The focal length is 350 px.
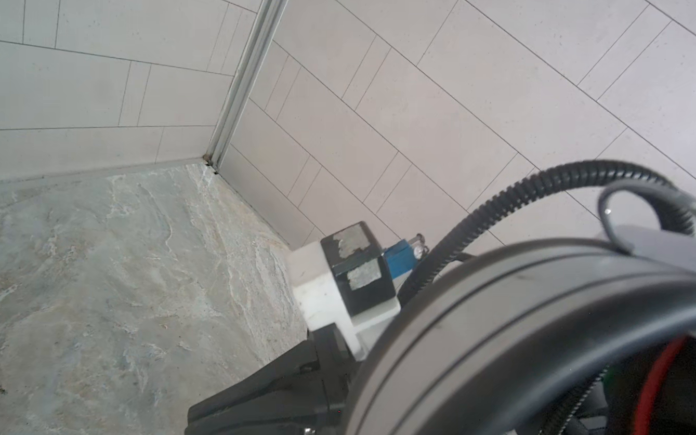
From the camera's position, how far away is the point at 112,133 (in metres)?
0.65

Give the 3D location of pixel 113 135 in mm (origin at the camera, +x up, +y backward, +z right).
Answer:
(141, -653, -437)

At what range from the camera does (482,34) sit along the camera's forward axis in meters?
0.62

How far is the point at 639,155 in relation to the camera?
561mm

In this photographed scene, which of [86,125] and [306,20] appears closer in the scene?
[86,125]

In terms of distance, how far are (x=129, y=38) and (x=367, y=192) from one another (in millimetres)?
488

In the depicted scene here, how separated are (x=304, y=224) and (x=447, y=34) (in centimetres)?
47.5

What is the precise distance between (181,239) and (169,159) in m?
0.26

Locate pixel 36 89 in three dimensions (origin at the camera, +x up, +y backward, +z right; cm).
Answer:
(17.2, -51.1, -45.0)

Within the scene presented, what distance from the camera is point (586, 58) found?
566mm

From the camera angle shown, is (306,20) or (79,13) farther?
(306,20)

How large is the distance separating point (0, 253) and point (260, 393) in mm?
482

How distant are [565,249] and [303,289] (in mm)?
109

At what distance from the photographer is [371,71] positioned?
70.7 cm

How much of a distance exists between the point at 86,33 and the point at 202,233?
1.095 ft

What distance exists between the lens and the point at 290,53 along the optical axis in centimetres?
77.1

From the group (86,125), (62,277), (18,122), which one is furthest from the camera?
(86,125)

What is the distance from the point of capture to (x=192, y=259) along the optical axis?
2.019 feet

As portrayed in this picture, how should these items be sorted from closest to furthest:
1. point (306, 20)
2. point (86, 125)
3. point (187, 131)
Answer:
point (86, 125) → point (306, 20) → point (187, 131)

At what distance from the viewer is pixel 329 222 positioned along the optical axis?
0.82 meters

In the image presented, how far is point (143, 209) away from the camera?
639mm

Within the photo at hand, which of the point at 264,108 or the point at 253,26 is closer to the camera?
the point at 253,26

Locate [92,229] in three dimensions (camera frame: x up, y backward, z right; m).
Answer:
(-0.019, -0.549, -0.407)
